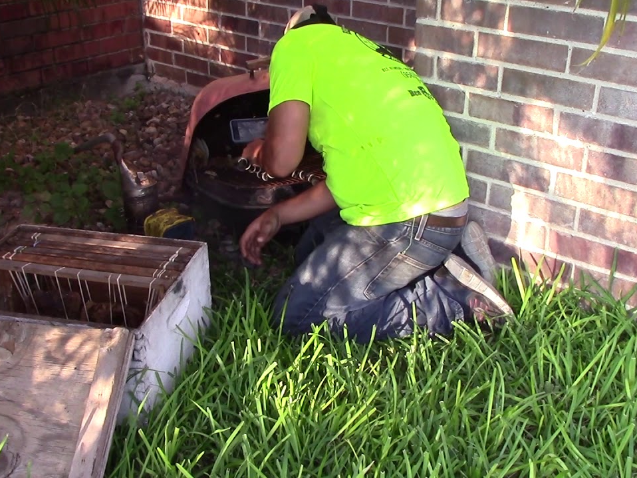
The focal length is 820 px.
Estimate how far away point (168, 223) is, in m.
3.236
